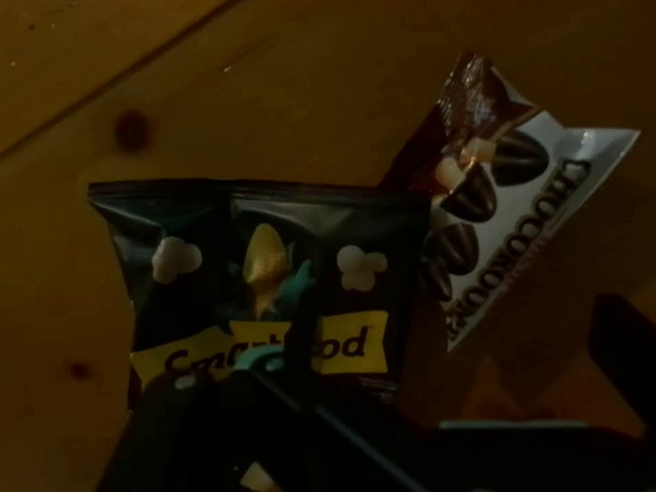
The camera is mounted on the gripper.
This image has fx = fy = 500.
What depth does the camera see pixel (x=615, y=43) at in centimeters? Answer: 18.8 centimetres.
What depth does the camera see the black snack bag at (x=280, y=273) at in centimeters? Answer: 19.3 centimetres.
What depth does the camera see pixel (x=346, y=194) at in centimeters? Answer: 18.2 centimetres.
